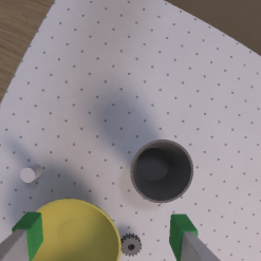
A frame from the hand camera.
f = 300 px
How far does the cup located at (162, 171) lie from the point of view of this shot?
=> around 41.1 cm
Length of the straight line joining the cup located at (162, 171) and the cylinder located at (31, 172)?
=> around 17.7 cm
Find the real distance, not the image one, between the gear located at (130, 247) and the bowl located at (76, 244).
=> around 7.8 cm
Is the point at (243, 22) further back in the scene than the bowl located at (76, 244)?
=> yes
